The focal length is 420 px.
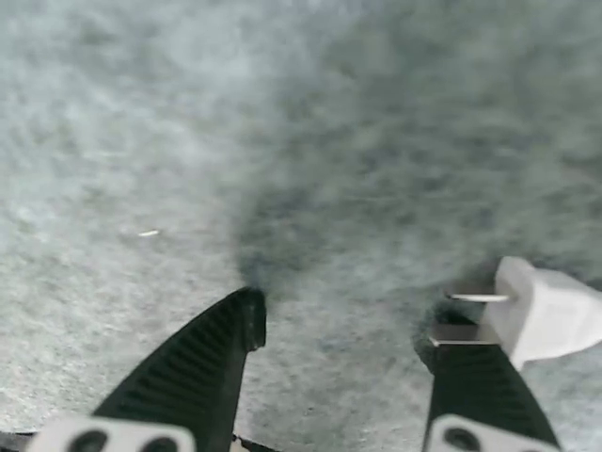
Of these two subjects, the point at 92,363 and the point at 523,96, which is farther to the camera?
the point at 92,363

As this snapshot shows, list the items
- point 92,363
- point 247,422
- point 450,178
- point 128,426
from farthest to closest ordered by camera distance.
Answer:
point 247,422 > point 92,363 > point 450,178 > point 128,426

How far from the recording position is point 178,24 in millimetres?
80

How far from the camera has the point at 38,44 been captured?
85 millimetres

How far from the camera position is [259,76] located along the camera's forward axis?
3.34 inches

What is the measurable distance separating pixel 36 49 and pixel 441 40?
0.080 metres

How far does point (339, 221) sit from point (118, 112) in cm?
5.7

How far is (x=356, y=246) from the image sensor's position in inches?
4.47

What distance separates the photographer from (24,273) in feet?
0.445

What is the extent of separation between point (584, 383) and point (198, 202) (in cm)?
14.1

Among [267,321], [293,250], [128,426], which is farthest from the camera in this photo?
[267,321]

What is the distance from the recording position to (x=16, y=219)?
0.119m

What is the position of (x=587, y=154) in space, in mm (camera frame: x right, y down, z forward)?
(58, -15, 89)

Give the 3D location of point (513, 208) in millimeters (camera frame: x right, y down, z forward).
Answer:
(48, -4, 100)

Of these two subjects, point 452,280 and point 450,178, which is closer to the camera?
point 450,178

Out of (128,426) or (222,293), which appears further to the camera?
(222,293)

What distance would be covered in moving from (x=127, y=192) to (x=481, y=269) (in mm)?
95

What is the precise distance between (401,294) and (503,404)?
0.045 m

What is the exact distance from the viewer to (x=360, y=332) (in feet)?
0.461

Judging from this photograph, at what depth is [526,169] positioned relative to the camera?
0.093m

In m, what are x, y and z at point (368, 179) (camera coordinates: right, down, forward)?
(0.013, -0.011, 0.099)

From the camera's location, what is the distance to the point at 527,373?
143 mm

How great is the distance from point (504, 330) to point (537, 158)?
0.044 meters
